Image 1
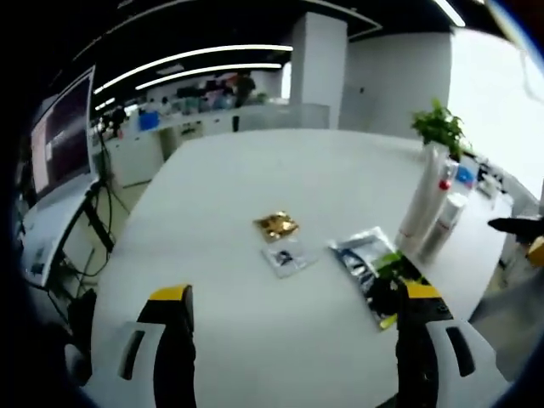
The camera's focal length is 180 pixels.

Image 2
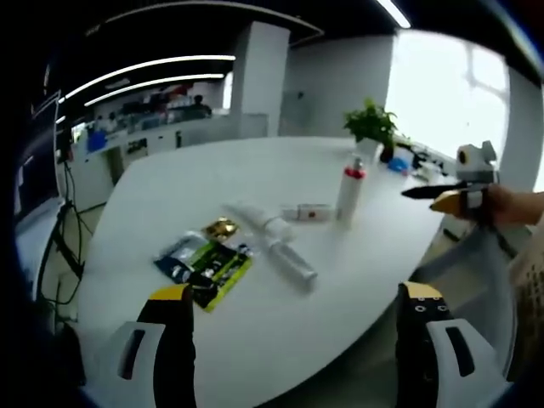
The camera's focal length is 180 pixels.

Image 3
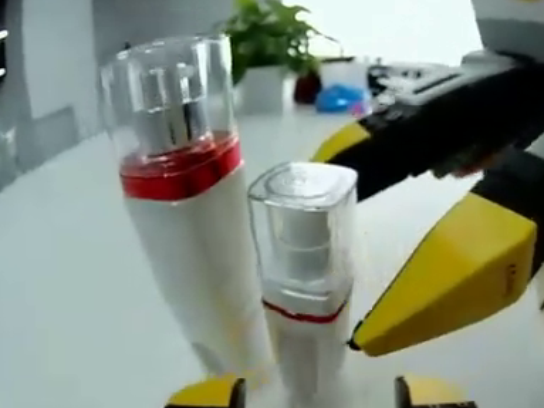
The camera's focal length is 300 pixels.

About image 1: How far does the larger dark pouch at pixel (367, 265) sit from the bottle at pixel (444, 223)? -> 0.138 m
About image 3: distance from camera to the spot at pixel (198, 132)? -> 0.094 m
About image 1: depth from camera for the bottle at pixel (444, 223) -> 0.193 m
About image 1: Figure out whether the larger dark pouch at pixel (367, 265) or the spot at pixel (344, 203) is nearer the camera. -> the larger dark pouch at pixel (367, 265)
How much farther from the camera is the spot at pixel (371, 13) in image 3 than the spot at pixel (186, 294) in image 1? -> 1.602 m
